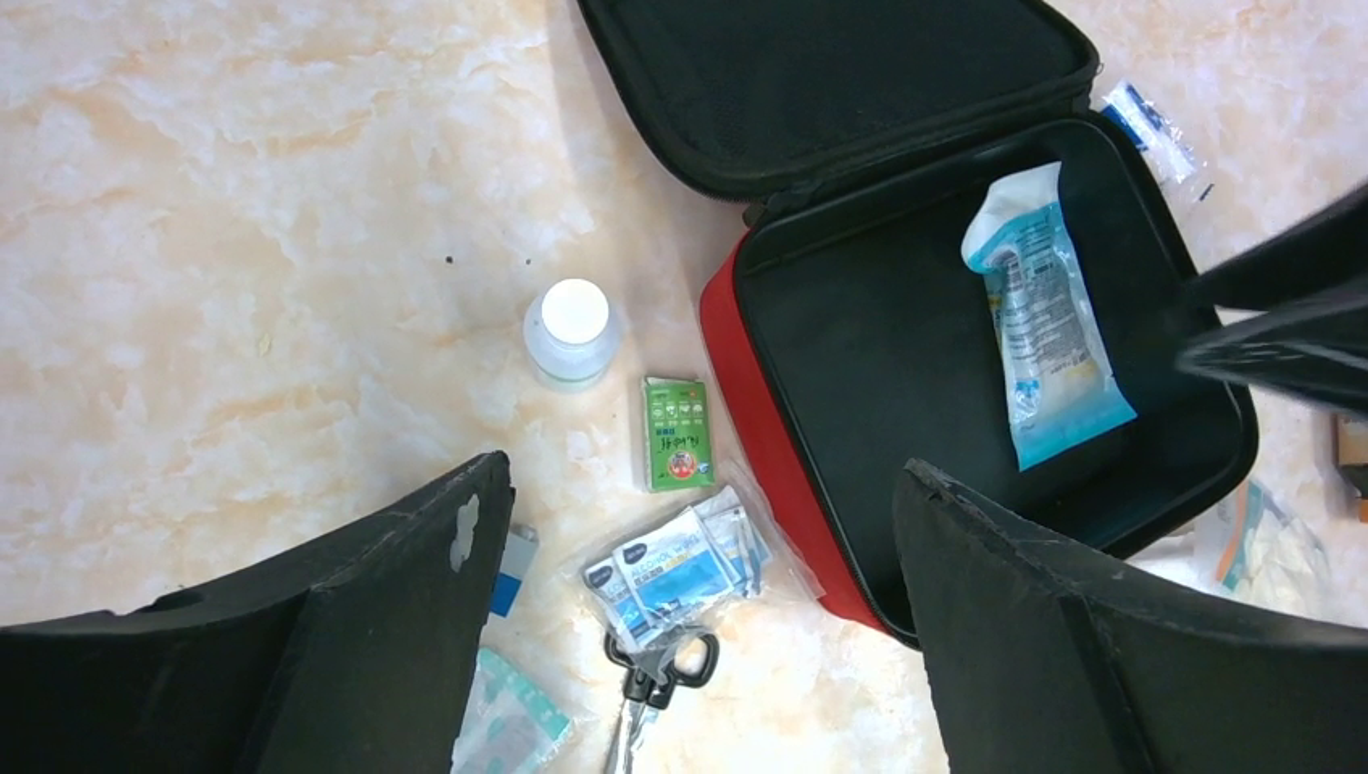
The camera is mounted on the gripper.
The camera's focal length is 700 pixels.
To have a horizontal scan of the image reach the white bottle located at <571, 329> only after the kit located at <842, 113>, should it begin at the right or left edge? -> right
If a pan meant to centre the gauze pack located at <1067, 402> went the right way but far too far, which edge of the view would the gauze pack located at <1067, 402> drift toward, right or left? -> left
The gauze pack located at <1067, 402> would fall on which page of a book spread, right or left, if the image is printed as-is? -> right
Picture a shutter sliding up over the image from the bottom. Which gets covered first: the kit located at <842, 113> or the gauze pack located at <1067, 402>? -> the gauze pack
